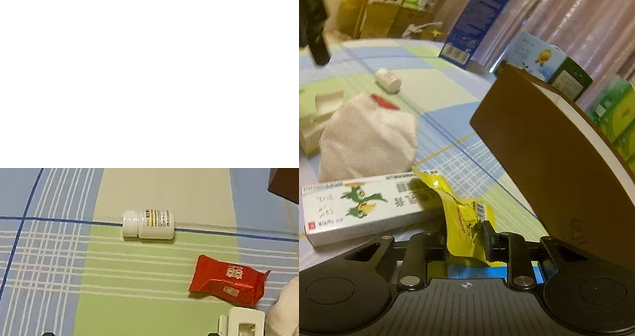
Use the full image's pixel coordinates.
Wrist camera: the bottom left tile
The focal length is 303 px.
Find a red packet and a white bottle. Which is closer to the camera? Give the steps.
Red packet: pixel (227, 282), depth ≈ 23.8 cm
White bottle: pixel (149, 225), depth ≈ 27.0 cm
Compare the depths: 23.8 < 27.0
Answer: red packet
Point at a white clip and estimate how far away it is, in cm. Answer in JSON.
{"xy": [243, 332], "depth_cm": 22.5}
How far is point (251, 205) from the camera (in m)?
0.311
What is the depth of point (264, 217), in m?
0.304
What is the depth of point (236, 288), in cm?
23.6
